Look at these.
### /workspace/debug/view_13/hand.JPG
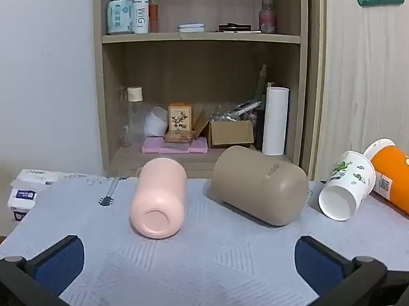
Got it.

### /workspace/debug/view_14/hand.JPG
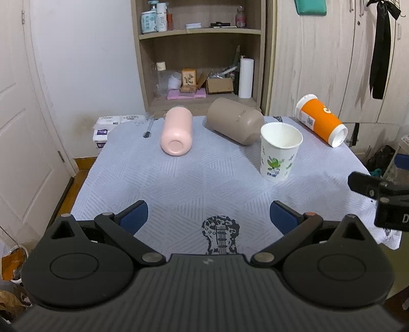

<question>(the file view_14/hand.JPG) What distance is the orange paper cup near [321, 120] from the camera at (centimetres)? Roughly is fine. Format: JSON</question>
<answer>{"result_cm": 39}</answer>
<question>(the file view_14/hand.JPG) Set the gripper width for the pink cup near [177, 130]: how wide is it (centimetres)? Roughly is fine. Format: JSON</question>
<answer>{"result_cm": 6}</answer>
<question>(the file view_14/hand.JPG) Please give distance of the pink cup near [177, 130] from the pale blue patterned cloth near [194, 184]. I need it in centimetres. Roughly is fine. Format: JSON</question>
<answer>{"result_cm": 10}</answer>
